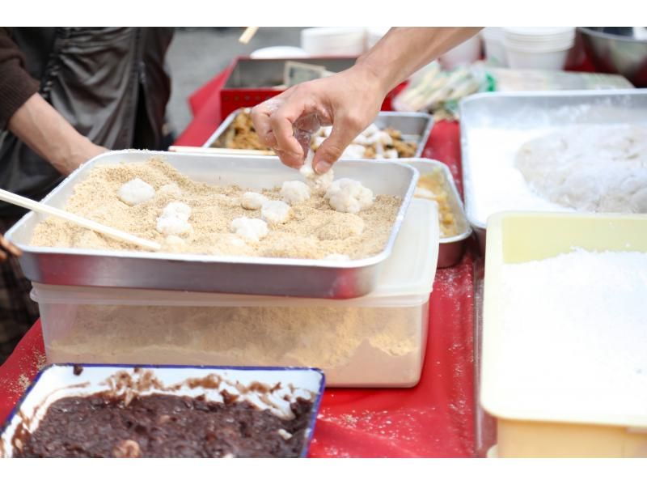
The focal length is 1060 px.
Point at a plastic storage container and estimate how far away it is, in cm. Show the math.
Position in the image: (259, 323)
Opposite edges: (45, 336), (427, 313)
Size in the image = √((427 − 45)² + (336 − 313)²) = 383 px
Real size ≈ 38.4 cm
Distance from the camera = focal length × real size / size in the image = 1060 × 38.4 / 383 = 106.3 cm
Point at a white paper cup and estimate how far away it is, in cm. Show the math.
Position in the image: (536, 59)
Opposite edges: (506, 57), (565, 60)
Size in the image = √((565 − 506)² + (60 − 57)²) = 59 px
Real size ≈ 11.1 cm
Distance from the camera = focal length × real size / size in the image = 1060 × 11.1 / 59 = 199.4 cm
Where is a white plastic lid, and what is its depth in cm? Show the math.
Position in the image: (391, 282)
Opposite edges: (38, 302), (436, 260)
Size in the image = √((436 − 38)² + (302 − 260)²) = 400 px
Real size ≈ 39.9 cm
Distance from the camera = focal length × real size / size in the image = 1060 × 39.9 / 400 = 105.7 cm
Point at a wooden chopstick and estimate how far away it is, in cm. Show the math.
Position in the image: (218, 150)
Opposite edges: (168, 148), (274, 154)
Size in the image = √((274 − 168)² + (154 − 148)²) = 106 px
Real size ≈ 14.9 cm
Distance from the camera = focal length × real size / size in the image = 1060 × 14.9 / 106 = 149.0 cm
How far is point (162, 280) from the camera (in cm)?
100.5
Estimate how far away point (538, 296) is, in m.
1.12
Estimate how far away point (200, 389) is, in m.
1.01
